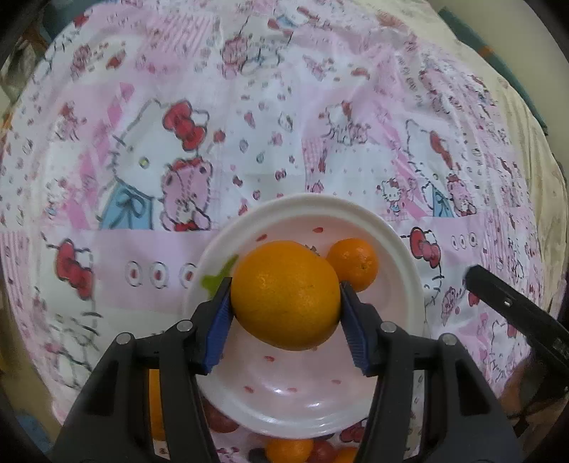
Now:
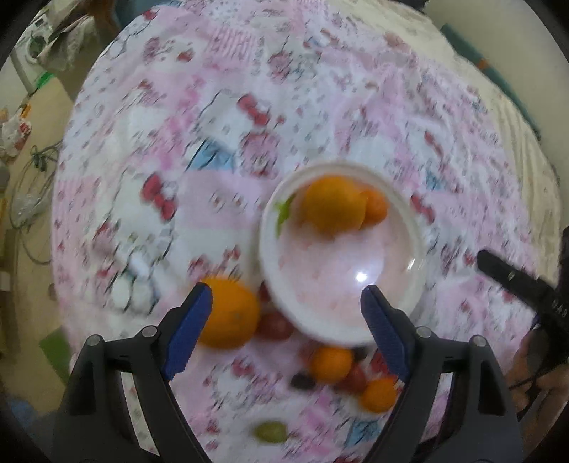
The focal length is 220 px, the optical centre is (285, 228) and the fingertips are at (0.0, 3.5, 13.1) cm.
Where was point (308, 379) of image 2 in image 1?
[265, 456]
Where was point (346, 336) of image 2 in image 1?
[306, 427]
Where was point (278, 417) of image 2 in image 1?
out of view
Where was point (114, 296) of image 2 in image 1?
[62, 372]
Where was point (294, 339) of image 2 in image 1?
[242, 430]
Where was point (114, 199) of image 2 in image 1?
[38, 270]
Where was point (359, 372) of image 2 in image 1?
[324, 448]
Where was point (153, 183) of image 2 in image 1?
[66, 251]
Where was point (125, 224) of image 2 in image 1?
[50, 303]
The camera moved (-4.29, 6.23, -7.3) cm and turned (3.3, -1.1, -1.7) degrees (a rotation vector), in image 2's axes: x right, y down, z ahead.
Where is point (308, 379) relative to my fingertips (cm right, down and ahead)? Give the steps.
Match in image 1: (265, 456)
Lens distortion: too large to triangulate
Depth ≈ 18.2 cm
Right of the camera ≈ 2.3 cm
Down from the camera ≈ 15.1 cm
From the fingertips = (right, down, depth) − fingertips = (2.3, 15.1, 18.2) − (0.0, 3.5, 13.1) = (2.3, 11.6, 5.1) cm
Between the fingers? no
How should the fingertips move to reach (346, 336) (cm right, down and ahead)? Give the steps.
Match in image 1: (306, 427)
Lens distortion: too large to triangulate
Depth ≈ 18.1 cm
Right of the camera ≈ 5.7 cm
Down from the camera ≈ 10.0 cm
From the fingertips = (right, down, depth) − fingertips = (5.7, 10.0, 18.1) − (0.0, 3.5, 13.1) = (5.7, 6.5, 5.0) cm
Between the fingers? no
